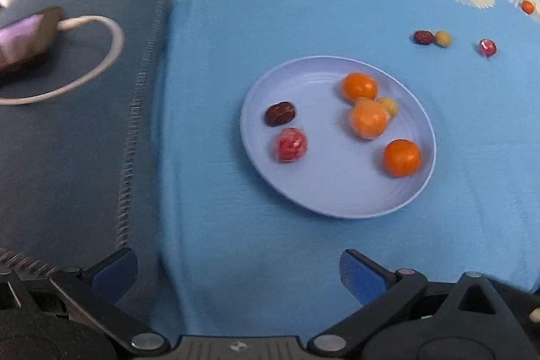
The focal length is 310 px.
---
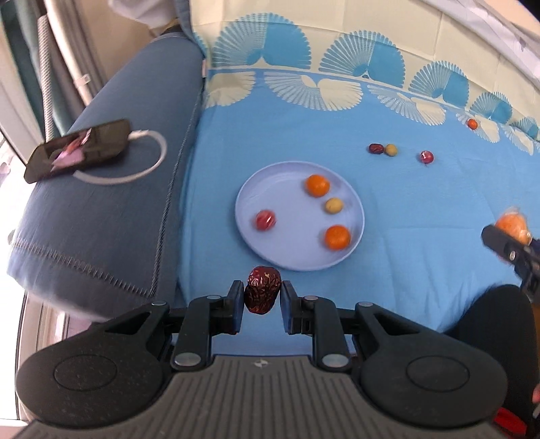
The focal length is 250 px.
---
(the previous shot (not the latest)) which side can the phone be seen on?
Left.
